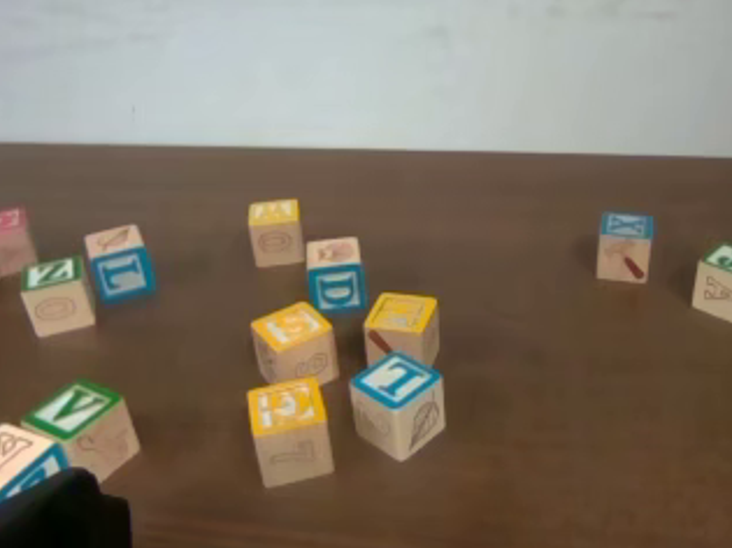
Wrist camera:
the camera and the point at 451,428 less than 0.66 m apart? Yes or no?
yes
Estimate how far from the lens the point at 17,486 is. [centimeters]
Somewhere near 31.2 cm.
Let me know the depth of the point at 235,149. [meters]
The depth is 0.660 m.
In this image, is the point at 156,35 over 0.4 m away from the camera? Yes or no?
yes
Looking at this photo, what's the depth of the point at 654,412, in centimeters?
It's about 34.1 cm away.
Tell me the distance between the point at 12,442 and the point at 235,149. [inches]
That's roughly 14.8 in.
